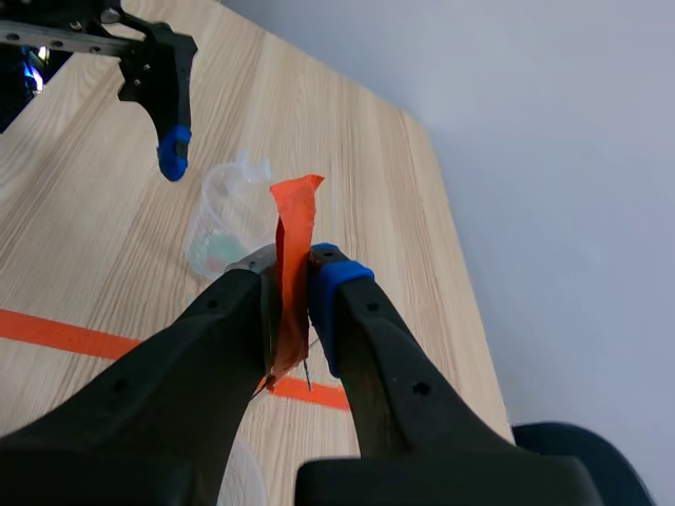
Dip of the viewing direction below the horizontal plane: 40°
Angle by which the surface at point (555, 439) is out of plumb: 31°
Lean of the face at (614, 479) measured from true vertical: 55°
